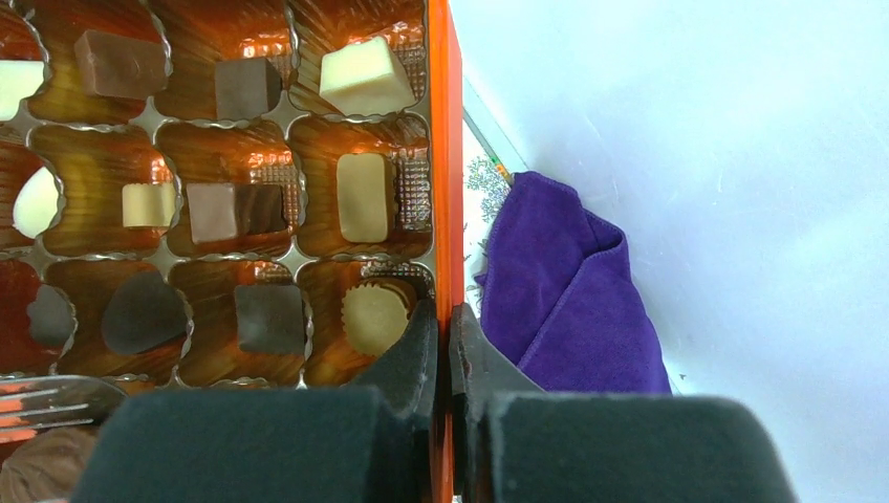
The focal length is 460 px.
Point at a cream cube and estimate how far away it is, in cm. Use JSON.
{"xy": [365, 84], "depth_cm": 14.6}
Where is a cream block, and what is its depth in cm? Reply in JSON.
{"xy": [149, 198], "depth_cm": 16.8}
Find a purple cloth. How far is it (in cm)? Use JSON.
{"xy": [566, 322], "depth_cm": 35.7}
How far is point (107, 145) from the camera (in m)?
0.173
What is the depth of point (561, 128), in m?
0.387
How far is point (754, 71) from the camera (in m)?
0.253
